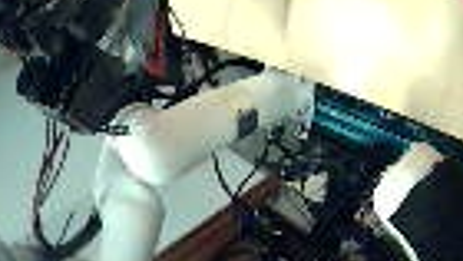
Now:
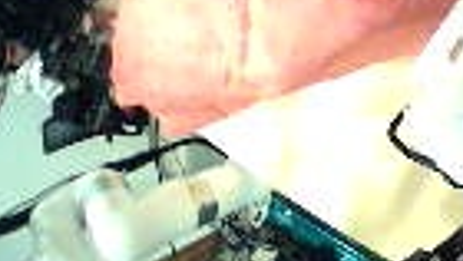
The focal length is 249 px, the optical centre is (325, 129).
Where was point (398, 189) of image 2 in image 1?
[454, 45]
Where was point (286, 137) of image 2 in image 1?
[319, 20]
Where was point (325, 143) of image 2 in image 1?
[364, 13]
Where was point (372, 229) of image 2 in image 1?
[430, 102]
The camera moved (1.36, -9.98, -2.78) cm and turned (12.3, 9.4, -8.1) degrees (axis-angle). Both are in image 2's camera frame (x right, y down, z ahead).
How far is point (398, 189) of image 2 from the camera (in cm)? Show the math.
Match in image 1: (454, 45)
Lens distortion: too large to triangulate
Depth by eye ≈ 32.3 cm
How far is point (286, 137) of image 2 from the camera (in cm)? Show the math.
Match in image 1: (319, 20)
Lens distortion: too large to triangulate
Depth by eye ≈ 40.3 cm
